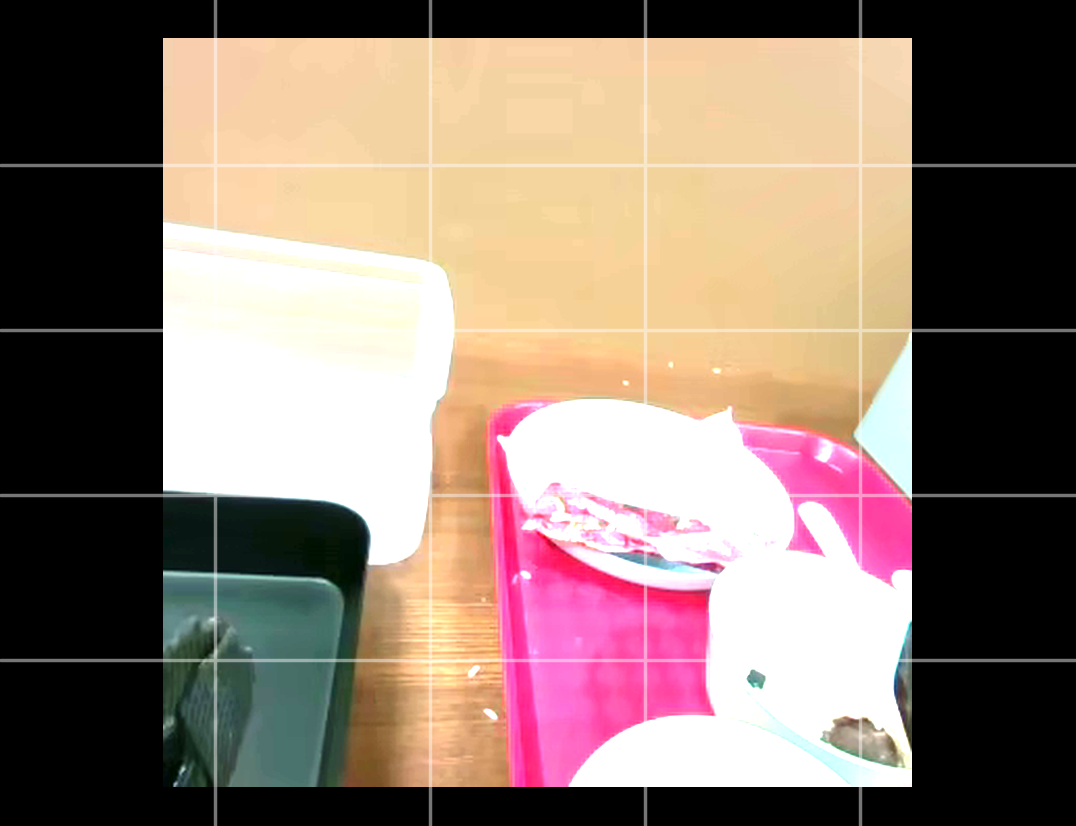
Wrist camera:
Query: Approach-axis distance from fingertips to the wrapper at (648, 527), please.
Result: about 0.224 m
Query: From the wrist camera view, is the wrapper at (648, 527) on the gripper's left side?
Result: nope
